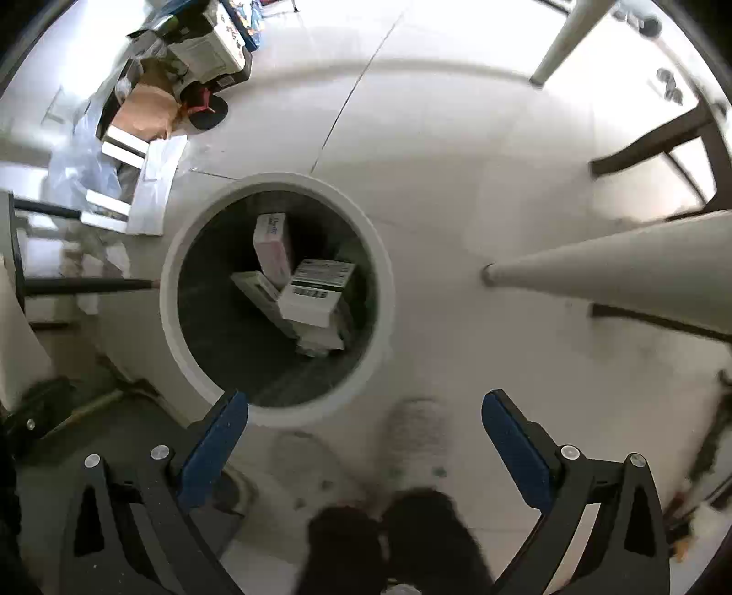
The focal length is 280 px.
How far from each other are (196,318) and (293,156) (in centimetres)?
37.2

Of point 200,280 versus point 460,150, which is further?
point 460,150

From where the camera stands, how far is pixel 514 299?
0.49 metres

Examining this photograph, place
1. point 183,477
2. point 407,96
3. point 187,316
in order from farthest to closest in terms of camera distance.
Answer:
point 407,96
point 187,316
point 183,477

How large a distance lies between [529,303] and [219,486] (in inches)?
29.98

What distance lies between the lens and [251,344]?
356 mm

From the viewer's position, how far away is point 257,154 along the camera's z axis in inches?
18.94

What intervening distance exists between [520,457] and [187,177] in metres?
0.71

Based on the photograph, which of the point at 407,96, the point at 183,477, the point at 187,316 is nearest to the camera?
the point at 183,477

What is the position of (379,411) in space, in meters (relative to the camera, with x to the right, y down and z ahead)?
(0.030, 0.191, 0.517)

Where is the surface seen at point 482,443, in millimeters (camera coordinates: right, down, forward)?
(256, 283, 519)

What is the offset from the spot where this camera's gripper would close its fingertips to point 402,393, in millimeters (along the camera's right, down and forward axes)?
(72, 119, 384)

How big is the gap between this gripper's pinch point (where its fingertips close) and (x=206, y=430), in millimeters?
76

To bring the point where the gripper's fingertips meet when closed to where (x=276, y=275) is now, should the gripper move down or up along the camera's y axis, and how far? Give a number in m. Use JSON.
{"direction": "up", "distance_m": 0.077}

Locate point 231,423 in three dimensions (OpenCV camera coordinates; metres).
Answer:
(-0.047, 0.040, 0.088)

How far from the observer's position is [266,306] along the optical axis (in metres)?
0.35

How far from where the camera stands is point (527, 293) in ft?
1.59

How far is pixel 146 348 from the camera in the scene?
532mm

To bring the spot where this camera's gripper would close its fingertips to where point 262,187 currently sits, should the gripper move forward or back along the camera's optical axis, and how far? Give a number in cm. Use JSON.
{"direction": "forward", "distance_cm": 10.0}

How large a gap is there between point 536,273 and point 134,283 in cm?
67.9

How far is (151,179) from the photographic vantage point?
0.47m

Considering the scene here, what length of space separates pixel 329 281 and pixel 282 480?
0.47m

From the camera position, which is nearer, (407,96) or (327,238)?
(327,238)

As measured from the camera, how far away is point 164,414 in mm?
523

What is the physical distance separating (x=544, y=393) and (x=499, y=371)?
142 millimetres

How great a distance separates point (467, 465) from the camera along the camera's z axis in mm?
525

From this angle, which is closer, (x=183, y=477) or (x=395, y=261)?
(x=183, y=477)
